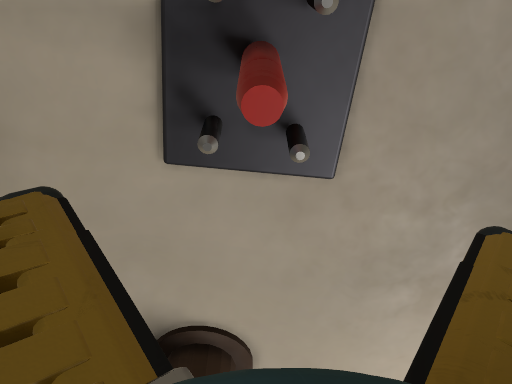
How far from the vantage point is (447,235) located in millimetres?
459

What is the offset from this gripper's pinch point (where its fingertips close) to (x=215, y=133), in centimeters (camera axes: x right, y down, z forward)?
(-4.0, -6.8, 22.5)

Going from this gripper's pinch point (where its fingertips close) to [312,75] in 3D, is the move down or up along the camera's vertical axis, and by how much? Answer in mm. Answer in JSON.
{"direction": "up", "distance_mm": 123}

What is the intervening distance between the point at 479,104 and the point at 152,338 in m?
0.406

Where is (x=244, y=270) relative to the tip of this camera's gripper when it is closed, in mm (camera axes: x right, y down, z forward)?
(-19, 80, 370)

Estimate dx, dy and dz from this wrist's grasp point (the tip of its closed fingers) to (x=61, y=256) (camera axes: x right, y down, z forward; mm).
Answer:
(-44, -4, -36)

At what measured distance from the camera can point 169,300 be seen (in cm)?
51.3

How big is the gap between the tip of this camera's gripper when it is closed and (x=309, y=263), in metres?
0.376

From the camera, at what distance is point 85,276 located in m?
0.077

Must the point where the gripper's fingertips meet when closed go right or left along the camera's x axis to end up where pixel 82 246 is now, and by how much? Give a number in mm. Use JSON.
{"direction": "left", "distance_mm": 43}

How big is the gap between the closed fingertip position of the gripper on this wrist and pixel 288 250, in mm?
360

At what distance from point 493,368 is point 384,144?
35.6cm

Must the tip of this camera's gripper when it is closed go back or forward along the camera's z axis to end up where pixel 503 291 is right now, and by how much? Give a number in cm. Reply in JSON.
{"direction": "back", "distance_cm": 3.2}

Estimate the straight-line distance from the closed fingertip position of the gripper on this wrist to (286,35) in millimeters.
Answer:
271

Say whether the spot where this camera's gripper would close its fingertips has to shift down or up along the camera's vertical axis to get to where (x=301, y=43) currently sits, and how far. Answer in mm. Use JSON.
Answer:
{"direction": "up", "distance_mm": 147}

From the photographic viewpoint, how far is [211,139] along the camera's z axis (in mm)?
333

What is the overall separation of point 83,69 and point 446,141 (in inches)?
14.25

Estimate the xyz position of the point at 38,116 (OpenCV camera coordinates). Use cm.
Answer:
(-21.5, -7.5, 38.7)

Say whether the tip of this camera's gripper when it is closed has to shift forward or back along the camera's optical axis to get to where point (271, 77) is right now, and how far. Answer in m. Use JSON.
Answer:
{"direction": "forward", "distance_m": 0.125}

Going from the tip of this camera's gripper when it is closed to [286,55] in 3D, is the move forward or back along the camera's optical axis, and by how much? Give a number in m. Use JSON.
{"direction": "forward", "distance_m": 0.231}
